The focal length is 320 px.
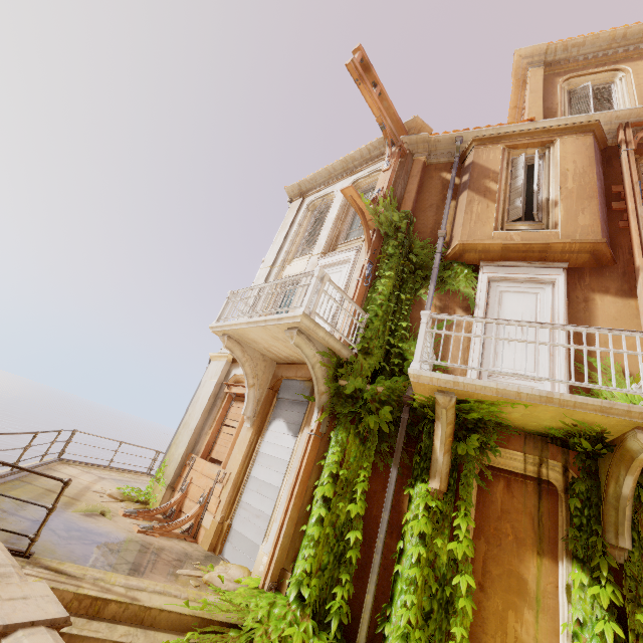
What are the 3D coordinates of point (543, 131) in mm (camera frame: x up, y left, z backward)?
(5038, -5862, -8508)

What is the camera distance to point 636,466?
13.6 ft

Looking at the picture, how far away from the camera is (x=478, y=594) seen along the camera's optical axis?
4910mm

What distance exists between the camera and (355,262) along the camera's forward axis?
933 centimetres

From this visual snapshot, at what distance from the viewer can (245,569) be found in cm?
626

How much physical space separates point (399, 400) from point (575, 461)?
286 centimetres

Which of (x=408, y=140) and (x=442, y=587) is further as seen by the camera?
(x=408, y=140)

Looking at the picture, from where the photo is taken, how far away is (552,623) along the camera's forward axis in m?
4.52

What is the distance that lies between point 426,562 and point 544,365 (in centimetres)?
407

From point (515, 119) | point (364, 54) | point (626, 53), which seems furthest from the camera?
point (515, 119)

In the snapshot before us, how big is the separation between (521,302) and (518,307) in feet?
0.46

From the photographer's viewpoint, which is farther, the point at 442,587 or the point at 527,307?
the point at 527,307

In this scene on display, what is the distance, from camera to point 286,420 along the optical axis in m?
7.98

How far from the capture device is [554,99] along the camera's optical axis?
32.0 ft

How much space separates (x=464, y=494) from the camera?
17.4 feet

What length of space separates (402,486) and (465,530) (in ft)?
3.98

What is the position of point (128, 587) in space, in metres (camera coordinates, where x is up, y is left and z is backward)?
(-3.71, 2.70, -4.49)

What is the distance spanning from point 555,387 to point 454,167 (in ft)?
22.4

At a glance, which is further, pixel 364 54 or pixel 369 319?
pixel 364 54

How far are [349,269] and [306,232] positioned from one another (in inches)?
171

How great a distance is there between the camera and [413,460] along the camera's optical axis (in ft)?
19.2

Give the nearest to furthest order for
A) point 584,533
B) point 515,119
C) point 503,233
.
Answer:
point 584,533
point 503,233
point 515,119

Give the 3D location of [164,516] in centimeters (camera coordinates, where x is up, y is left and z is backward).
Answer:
(-501, 403, -825)
